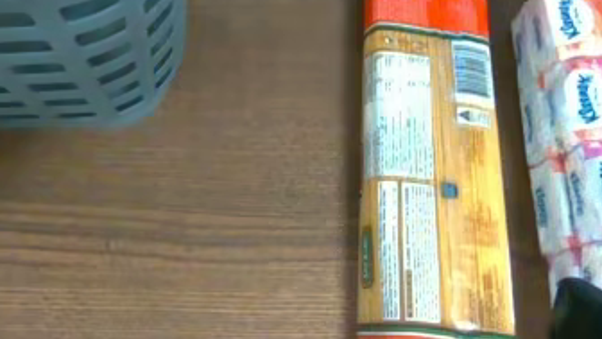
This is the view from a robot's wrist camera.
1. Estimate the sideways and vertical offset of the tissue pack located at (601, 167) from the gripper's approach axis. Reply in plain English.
The gripper should go 17.9 cm to the right and 9.3 cm down.
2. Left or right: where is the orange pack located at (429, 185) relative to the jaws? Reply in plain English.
Confirmed: right.
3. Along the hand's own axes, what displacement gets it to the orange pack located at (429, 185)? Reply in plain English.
In the gripper frame, the offset from the fingertips to the orange pack located at (429, 185) is 9.2 cm to the right, 11.2 cm down and 20.5 cm forward.
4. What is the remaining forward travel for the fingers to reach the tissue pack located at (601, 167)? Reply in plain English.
Estimated 19.4 cm.
